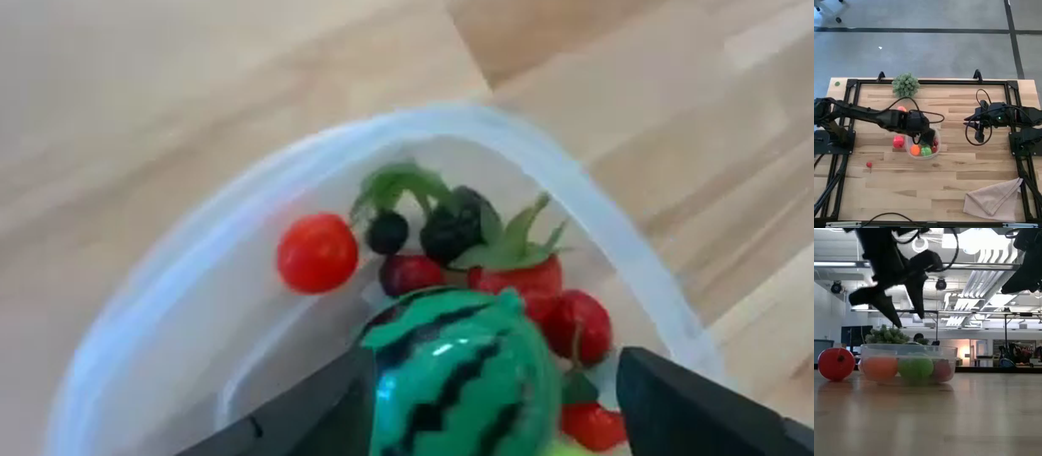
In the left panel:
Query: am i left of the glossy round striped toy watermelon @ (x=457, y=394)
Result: No
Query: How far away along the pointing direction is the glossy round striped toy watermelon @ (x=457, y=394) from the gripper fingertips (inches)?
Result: Approx. 0.3 in
